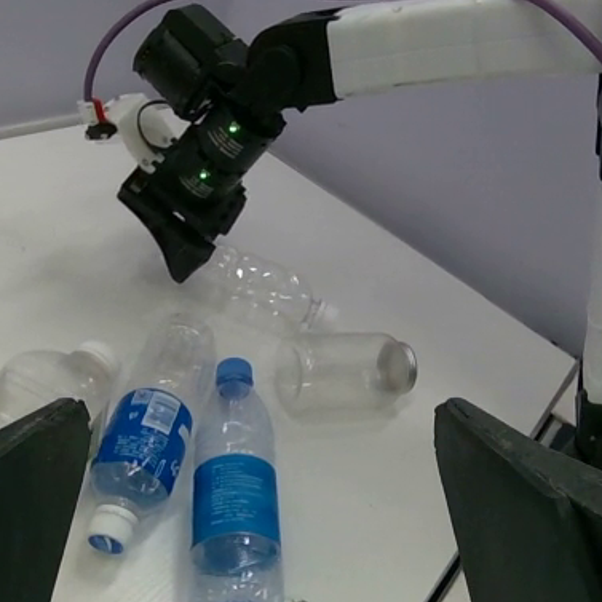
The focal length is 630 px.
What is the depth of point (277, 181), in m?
0.904
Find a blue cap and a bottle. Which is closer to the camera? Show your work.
Blue cap: at (233, 369), depth: about 54.2 cm
Bottle: at (237, 593), depth: about 39.9 cm
Comparison: 39.9 < 54.2
Closer to the camera: bottle
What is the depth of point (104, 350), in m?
0.494
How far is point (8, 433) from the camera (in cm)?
11.3
